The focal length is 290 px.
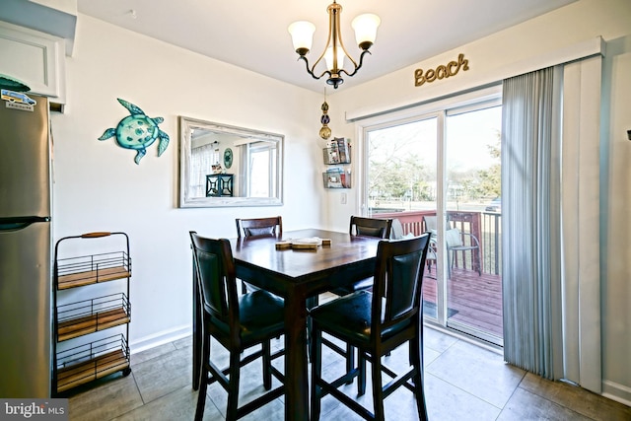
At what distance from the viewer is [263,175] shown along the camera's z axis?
10.3 ft

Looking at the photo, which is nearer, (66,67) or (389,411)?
(389,411)

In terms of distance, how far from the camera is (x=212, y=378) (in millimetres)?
1606

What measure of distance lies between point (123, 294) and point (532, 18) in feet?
11.9

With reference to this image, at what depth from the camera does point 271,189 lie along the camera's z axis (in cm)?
320

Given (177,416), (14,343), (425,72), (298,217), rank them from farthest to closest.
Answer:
(298,217), (425,72), (177,416), (14,343)

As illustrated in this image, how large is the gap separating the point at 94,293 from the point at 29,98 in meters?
1.41

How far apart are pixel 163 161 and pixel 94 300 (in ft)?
3.84

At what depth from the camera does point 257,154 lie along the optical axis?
3066 mm

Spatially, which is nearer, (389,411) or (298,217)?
(389,411)

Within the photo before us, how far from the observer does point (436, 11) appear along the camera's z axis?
2004mm

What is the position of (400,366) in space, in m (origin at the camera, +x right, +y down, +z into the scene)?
(0.63, 1.15, 2.16)

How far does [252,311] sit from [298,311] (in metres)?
0.41

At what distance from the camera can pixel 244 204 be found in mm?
2957

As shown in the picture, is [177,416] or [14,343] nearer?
[14,343]

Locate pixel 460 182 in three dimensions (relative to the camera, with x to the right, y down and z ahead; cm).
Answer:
(130, -25, 262)

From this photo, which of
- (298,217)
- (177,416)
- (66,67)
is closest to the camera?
(177,416)

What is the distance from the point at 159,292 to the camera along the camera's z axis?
2475 millimetres

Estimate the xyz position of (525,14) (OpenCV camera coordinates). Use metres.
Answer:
(1.45, -1.35, 2.02)

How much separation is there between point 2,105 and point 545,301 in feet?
10.5

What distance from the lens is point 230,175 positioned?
2846 mm

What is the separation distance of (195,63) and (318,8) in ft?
4.13

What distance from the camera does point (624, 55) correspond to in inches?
68.9
